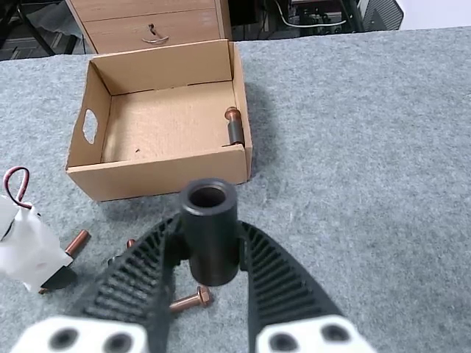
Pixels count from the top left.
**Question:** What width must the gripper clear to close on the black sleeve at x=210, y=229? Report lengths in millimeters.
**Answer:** 20

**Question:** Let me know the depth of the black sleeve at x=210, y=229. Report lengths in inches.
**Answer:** 4.5

